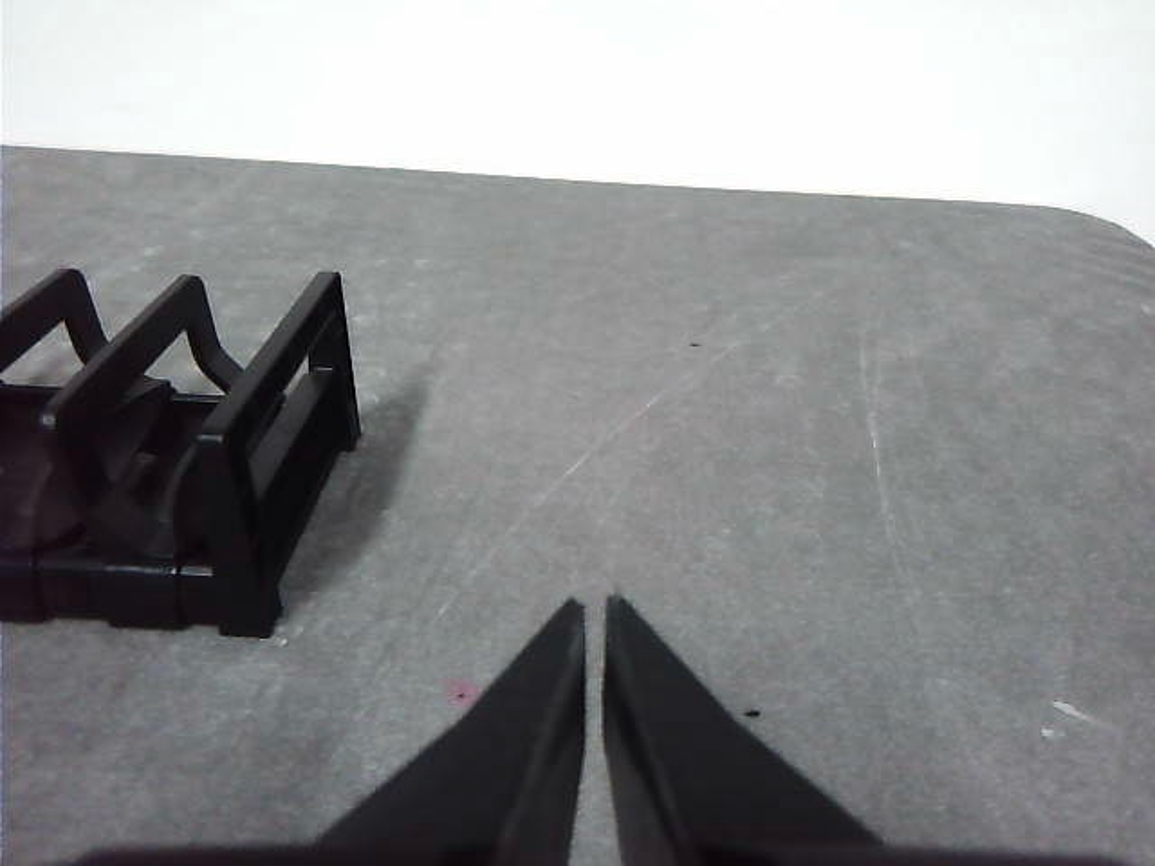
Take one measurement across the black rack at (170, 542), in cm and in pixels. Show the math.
True size ≈ 13.0 cm
Edges: (176, 627), (180, 277)
Apparent size = sqrt((180 - 176)^2 + (627 - 277)^2) = 350 px
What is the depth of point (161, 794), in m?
0.220
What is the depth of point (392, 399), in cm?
39.1
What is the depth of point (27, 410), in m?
0.337
